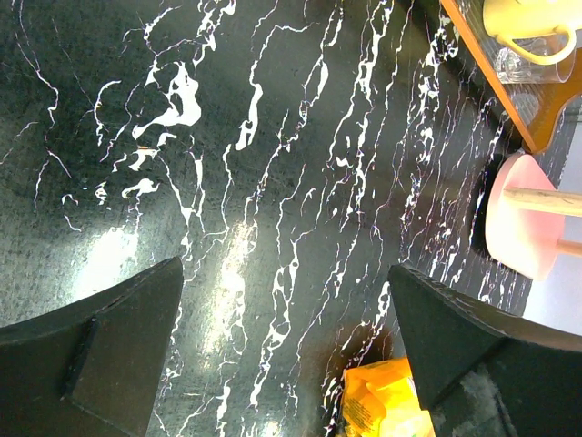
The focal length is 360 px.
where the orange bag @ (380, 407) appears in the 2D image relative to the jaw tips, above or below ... Below.
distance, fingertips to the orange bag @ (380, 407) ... 11.0in.
